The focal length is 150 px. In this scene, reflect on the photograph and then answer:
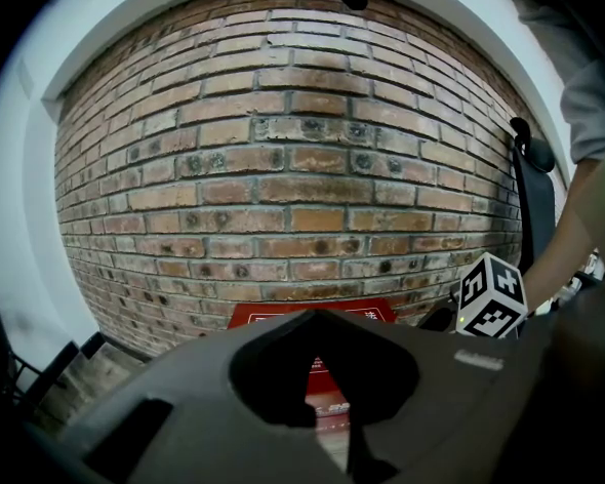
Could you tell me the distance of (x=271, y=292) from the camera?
0.36 meters

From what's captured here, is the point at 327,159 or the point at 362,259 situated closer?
the point at 327,159

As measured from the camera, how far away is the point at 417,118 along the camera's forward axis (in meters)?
0.24

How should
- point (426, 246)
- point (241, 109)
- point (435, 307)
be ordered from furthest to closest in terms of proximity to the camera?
point (426, 246)
point (241, 109)
point (435, 307)

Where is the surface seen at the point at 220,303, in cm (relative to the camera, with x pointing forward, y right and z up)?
(37.3, -21.6, -16.2)

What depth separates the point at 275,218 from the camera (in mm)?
309

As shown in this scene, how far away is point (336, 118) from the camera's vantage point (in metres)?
0.25

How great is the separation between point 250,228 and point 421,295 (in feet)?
1.72

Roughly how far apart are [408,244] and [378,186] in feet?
0.56

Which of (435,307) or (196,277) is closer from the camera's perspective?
(435,307)

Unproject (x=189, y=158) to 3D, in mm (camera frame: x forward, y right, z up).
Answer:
(262, -241, 173)

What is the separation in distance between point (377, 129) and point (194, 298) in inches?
23.98

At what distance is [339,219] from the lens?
1.028ft

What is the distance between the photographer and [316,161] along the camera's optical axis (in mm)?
276

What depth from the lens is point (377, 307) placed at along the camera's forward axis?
1.049ft

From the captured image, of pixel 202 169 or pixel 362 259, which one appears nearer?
pixel 202 169

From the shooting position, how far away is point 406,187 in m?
0.29

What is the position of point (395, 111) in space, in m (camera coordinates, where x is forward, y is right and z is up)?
(0.241, 0.200, 0.287)

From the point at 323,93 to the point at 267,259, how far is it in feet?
1.22

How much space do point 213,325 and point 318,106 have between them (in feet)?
2.02

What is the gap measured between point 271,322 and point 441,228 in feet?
1.54

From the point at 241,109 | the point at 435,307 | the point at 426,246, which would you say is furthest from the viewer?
the point at 426,246

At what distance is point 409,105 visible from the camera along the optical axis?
233mm
